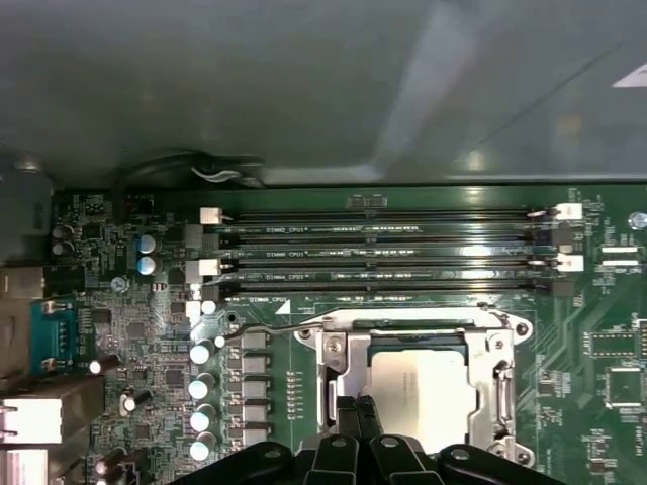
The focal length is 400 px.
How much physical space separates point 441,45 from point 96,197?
0.16 m

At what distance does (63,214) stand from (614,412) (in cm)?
25.8

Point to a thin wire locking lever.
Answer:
[268,329]

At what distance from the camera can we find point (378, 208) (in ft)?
0.57

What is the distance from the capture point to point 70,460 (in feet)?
0.54

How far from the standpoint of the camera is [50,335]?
16.9 centimetres

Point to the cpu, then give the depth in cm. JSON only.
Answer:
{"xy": [430, 389], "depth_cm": 16.6}

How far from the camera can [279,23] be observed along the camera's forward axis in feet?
0.20

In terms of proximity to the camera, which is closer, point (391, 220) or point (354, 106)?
point (354, 106)

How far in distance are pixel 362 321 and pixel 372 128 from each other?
0.09m

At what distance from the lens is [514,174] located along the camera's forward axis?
0.17 m

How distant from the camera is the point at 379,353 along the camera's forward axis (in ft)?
0.55

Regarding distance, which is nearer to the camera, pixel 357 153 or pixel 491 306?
pixel 357 153

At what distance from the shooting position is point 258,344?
0.17 metres

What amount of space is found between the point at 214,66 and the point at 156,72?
12 mm

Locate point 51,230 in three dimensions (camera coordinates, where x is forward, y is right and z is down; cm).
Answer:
(17.5, -12.0, -0.8)

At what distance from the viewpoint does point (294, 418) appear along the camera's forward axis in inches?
6.86

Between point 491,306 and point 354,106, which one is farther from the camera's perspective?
point 491,306

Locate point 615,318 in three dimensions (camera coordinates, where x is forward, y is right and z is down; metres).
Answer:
(0.173, 0.128, 0.031)
